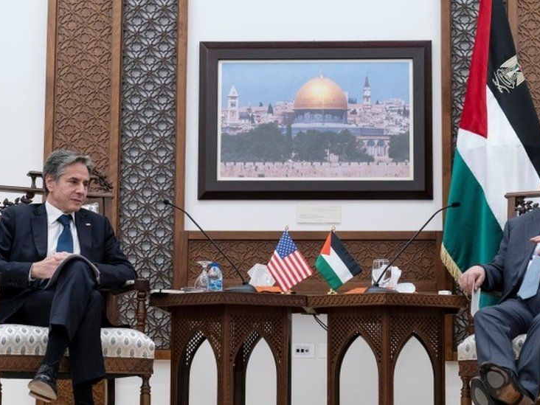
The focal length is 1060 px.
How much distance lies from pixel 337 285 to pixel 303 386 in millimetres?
974

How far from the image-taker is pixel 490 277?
445cm

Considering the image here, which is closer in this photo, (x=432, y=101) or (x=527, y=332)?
(x=527, y=332)

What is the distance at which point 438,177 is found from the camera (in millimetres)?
5656

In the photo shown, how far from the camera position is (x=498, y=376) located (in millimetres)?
3791

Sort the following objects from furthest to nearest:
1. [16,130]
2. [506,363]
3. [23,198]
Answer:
[16,130]
[23,198]
[506,363]

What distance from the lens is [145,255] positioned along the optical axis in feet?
18.9

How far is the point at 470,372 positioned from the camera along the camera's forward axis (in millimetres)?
4151

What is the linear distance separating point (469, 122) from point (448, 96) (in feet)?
1.02

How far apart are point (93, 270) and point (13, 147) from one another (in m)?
1.77

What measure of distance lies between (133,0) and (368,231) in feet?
6.04

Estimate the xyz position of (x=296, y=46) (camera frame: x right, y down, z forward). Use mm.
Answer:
(143, -850, 5776)

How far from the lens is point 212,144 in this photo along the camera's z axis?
227 inches

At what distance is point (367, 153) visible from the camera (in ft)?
18.8

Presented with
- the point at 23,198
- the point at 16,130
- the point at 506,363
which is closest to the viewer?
the point at 506,363

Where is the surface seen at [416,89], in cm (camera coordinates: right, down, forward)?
(79, -61, 571)

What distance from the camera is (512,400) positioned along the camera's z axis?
377cm

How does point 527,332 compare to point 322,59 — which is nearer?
point 527,332

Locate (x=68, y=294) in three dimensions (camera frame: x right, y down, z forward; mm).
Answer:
(-776, 355, 4093)

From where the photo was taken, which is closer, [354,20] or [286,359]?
[286,359]

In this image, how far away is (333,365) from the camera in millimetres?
4378

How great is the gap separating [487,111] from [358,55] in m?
0.80

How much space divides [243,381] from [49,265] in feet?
3.54
